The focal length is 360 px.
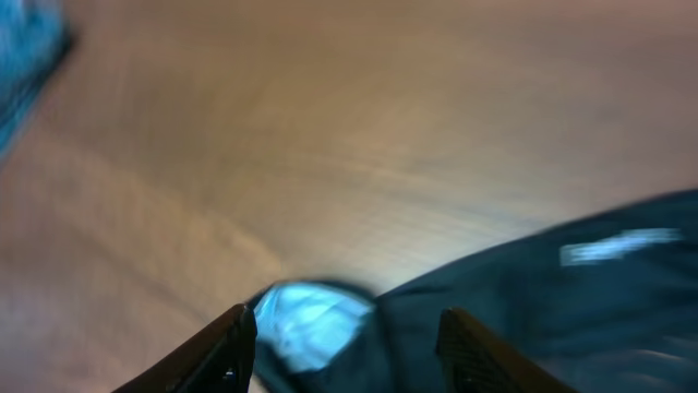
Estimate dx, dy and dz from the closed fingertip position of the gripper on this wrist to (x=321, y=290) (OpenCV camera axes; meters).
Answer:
(-0.019, 0.040, 0.181)

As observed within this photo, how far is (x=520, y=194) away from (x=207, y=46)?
344 millimetres

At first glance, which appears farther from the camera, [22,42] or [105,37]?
[105,37]

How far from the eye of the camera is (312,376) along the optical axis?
260 mm

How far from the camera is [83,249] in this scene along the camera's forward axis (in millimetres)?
340

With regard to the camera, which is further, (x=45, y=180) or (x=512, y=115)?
(x=45, y=180)

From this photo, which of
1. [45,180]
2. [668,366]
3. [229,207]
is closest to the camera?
[668,366]

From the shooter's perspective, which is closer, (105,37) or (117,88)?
(117,88)

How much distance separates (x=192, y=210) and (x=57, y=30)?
28.5 centimetres

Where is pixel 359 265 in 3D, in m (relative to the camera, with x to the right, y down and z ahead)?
(0.011, 0.055, 0.277)

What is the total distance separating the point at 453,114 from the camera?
0.970 ft

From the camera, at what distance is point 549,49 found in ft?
0.960

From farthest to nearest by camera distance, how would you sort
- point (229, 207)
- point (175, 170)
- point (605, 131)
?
1. point (175, 170)
2. point (229, 207)
3. point (605, 131)

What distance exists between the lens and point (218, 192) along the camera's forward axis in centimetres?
32.4

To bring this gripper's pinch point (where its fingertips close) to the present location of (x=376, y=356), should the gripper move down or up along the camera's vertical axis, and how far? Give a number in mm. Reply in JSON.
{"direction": "down", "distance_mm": 82}

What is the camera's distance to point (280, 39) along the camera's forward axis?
360 mm

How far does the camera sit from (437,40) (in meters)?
0.319

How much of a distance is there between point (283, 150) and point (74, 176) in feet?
0.770

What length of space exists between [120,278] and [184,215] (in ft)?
0.269

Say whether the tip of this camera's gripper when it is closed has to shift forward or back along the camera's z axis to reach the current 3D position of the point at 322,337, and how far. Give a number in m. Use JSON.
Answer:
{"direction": "forward", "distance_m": 0.171}

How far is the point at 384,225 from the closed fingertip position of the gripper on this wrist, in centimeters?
19.0

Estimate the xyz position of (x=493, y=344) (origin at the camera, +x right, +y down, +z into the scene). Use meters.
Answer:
(0.029, 0.029, 0.069)

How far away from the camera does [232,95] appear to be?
1.159 ft

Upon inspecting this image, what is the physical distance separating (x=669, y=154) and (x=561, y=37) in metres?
0.123

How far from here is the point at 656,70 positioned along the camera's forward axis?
0.269 metres

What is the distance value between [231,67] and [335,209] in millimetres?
194

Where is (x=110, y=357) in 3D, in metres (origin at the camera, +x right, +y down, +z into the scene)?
(-0.202, 0.140, 0.302)
